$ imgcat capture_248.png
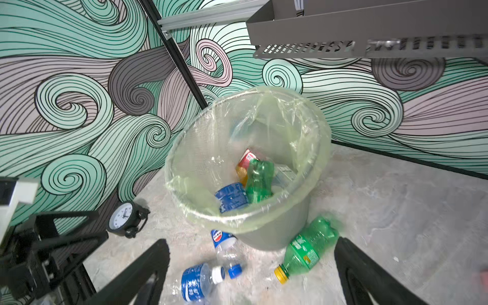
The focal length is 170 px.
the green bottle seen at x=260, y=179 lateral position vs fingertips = 0.025 m right.
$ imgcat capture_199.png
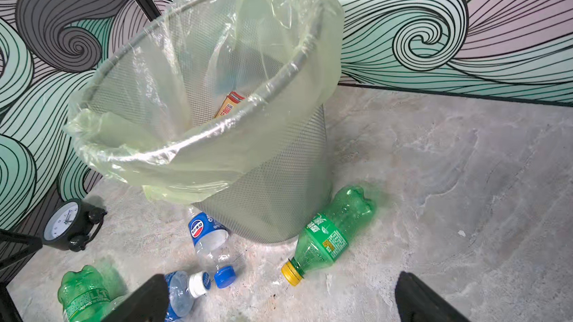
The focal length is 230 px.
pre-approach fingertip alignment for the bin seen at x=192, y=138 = 0.056 m left, 0.028 m up.
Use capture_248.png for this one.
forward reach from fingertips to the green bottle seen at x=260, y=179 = 0.255 m.
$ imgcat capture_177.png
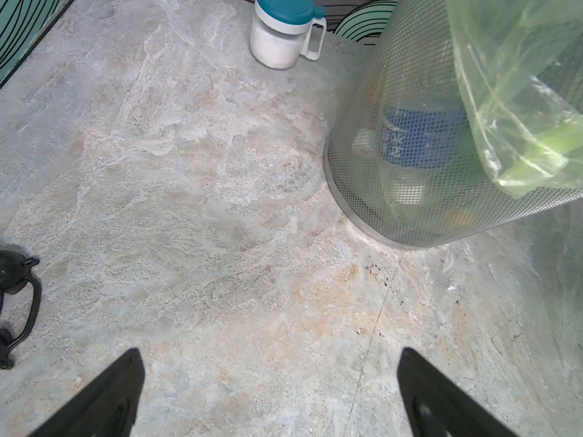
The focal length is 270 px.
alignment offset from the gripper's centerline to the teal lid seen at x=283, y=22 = 0.023 m right, 0.132 m up.
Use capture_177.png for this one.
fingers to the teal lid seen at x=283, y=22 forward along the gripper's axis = 0.368 m.
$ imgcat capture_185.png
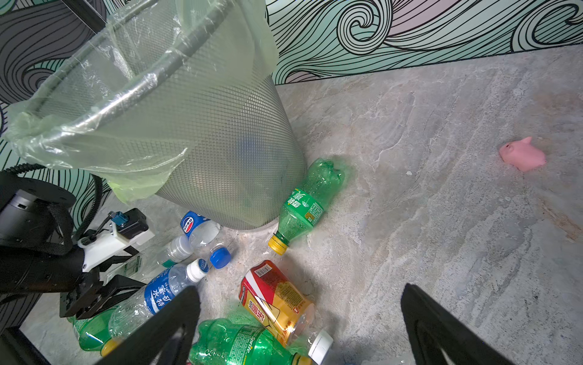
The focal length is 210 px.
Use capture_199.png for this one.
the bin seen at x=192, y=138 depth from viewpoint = 0.152 m.
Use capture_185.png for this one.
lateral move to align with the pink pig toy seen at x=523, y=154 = 0.302 m right.
